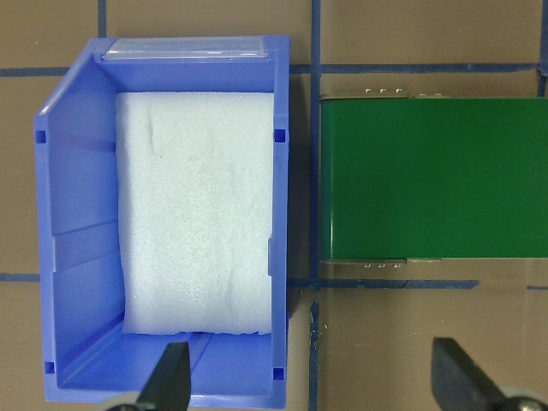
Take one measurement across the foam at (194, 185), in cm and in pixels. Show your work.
Real span ≈ 25.2 cm
Edges: (194, 92), (194, 330)
Span in pixels = 330 - 92 = 238 px
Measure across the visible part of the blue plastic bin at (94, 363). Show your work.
Real span ≈ 20.1 cm
Edges: (39, 219), (286, 221)
Span in pixels = √((286 - 39)² + (221 - 219)²) = 247 px
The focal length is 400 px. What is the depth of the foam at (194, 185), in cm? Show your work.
Depth = focal length · real span / span in pixels = 400 · 25.2 / 238 = 42.4 cm
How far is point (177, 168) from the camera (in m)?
0.42
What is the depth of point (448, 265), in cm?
44.6
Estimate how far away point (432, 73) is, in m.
0.43
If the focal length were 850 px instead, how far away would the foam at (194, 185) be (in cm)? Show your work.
Depth = focal length · real span / span in pixels = 850 · 25.2 / 238 = 90.0 cm
